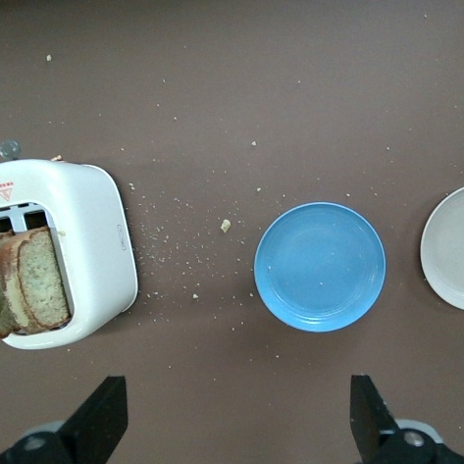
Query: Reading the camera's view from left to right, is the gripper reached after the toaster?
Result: yes
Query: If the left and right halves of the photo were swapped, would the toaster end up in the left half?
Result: no
